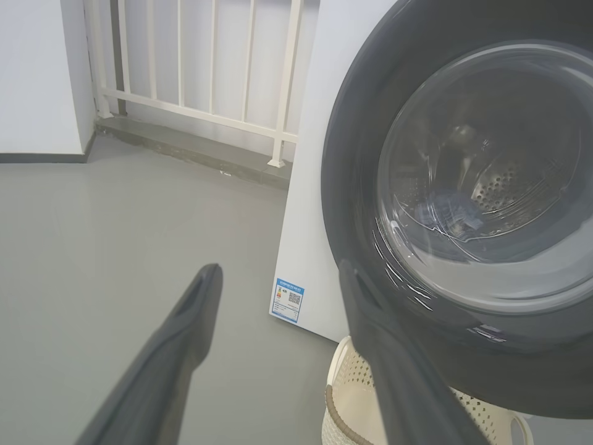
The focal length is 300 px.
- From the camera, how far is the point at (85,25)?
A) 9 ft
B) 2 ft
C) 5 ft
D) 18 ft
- C
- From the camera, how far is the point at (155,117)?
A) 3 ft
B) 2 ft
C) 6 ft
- C
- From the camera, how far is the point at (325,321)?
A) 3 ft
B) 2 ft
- B
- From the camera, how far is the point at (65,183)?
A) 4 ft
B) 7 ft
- A
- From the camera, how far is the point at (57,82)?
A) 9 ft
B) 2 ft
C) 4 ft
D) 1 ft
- C
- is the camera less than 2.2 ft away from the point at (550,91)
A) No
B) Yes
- B
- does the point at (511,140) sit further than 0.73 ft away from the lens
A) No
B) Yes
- B
